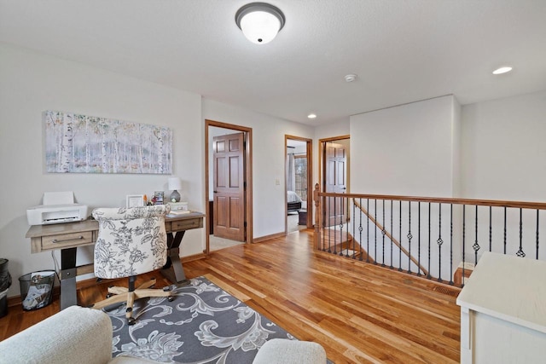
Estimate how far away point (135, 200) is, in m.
2.865
